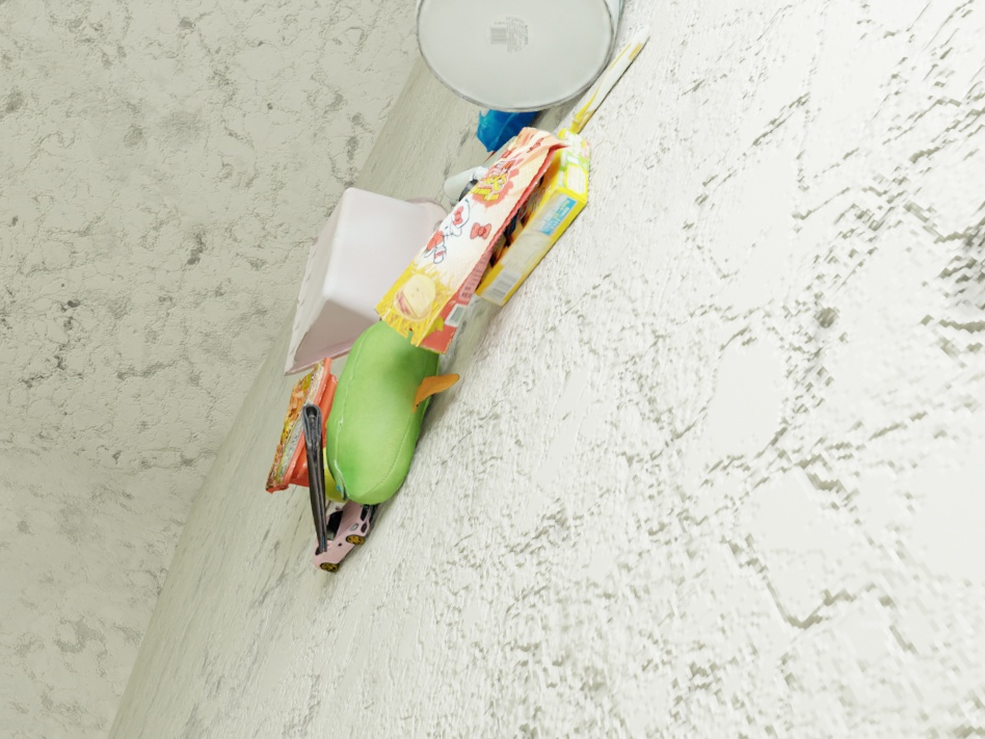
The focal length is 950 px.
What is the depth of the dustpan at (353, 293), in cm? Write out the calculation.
Edges: (397, 198), (286, 373)
True size ≈ 27.1 cm
Size in pixels = sqrt((397 - 286)^2 + (373 - 198)^2) = 207 px
Distance = focal length * true size / size in pixels = 950 * 27.1 / 207 = 124.4 cm
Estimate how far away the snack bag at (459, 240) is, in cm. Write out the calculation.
Edges: (535, 128), (410, 344)
True size ≈ 21.4 cm
Size in pixels = sqrt((535 - 410)^2 + (344 - 128)^2) = 250 px
Distance = focal length * true size / size in pixels = 950 * 21.4 / 250 = 81.3 cm
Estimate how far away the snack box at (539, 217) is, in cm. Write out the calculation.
Edges: (586, 141), (496, 305)
True size ≈ 16.3 cm
Size in pixels = sqrt((586 - 496)^2 + (305 - 141)^2) = 187 px
Distance = focal length * true size / size in pixels = 950 * 16.3 / 187 = 82.8 cm
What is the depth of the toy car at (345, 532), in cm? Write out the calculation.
Edges: (355, 502), (330, 571)
True size ≈ 7.6 cm
Size in pixels = sqrt((355 - 330)^2 + (571 - 502)^2) = 73 px
Distance = focal length * true size / size in pixels = 950 * 7.6 / 73 = 98.9 cm
